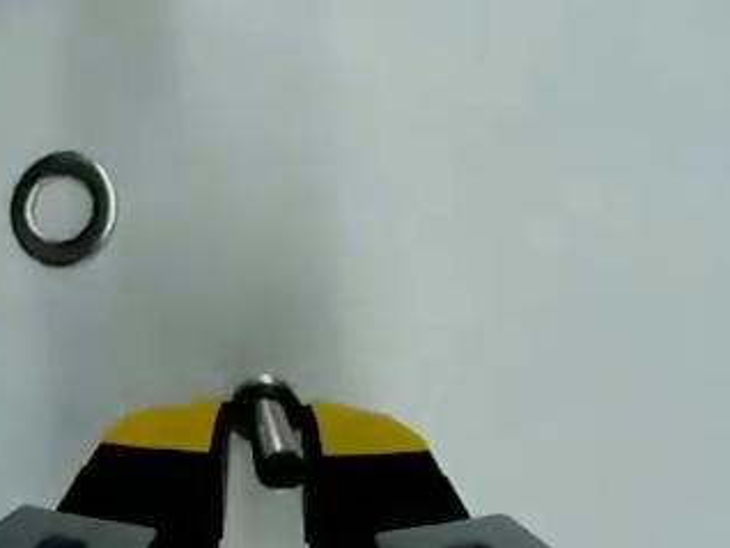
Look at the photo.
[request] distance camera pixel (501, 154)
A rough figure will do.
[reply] Somewhere near 165 millimeters.
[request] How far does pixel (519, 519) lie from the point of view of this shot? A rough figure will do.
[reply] Its depth is about 160 millimeters.
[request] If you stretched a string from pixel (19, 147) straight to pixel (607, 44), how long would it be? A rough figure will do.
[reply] About 243 millimeters, straight-line.
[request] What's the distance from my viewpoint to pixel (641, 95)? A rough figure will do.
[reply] Depth: 190 millimeters.
